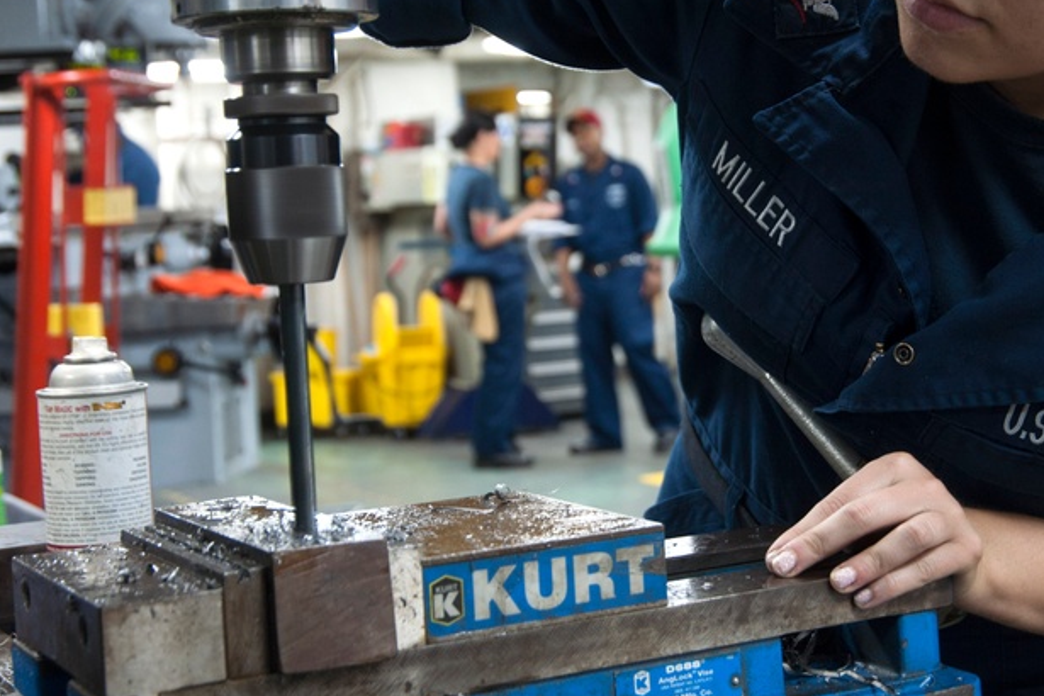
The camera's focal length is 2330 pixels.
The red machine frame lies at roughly 16ft from the camera.
